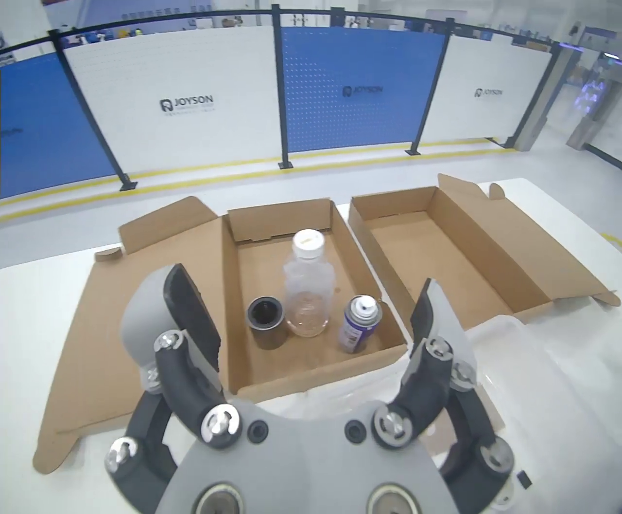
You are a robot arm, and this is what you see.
Input: With the black cylinder at pixel x=266, y=320 as zero, what's the depth of point x=516, y=184 (cm)?
Output: approximately 34 cm
Input: How far is the black cylinder at pixel x=266, y=320 located from the blue spray can at pixel x=359, y=324 (cm)?
Output: approximately 13 cm
Input: Who's farther from the camera here, point x=212, y=58 or the blue spray can at pixel x=359, y=324?
Output: point x=212, y=58
Input: Depth estimate for point x=437, y=250, please. (in cm)
Output: approximately 47 cm
Input: Which is farther away in this picture, point x=94, y=64 or point x=396, y=113?
Output: point x=396, y=113
Input: Tell me whether point x=174, y=48 is closer to the camera than point x=403, y=81. True or false?
Output: true
Input: Give an estimate of the distance between point x=212, y=58 and point x=516, y=184. (in cm)
Output: approximately 209 cm
Input: Any idea how far point x=174, y=48 is from point x=403, y=81 (cm)?
Output: approximately 191 cm
